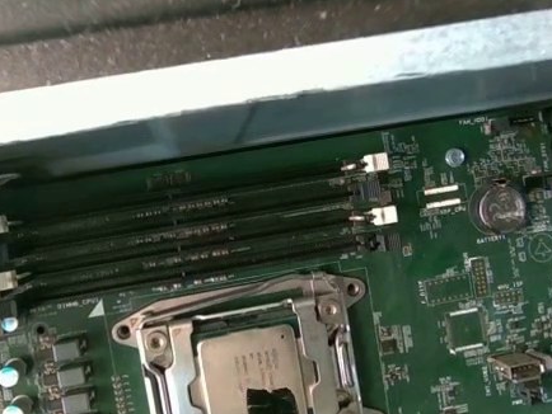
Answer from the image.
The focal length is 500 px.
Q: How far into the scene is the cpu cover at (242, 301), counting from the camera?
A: approx. 7.9 in
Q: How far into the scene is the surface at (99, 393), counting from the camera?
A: approx. 7.6 in
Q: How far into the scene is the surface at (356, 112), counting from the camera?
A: approx. 6.8 in
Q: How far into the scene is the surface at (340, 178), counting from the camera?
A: approx. 8.0 in
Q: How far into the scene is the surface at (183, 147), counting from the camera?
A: approx. 7.1 in
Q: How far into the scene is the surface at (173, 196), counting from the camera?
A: approx. 7.8 in
